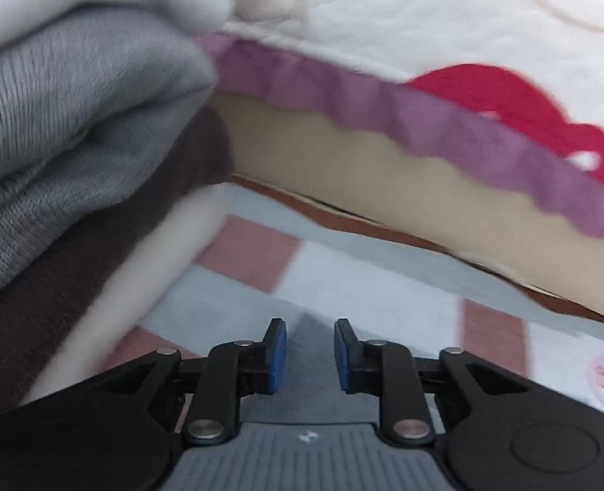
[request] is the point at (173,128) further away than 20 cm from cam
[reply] no
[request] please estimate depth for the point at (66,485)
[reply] 3.9 cm
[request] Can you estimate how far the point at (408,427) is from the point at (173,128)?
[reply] 13.3 cm
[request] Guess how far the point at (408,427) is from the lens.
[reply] 6.1 cm
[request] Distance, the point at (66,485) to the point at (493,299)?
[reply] 31.6 cm
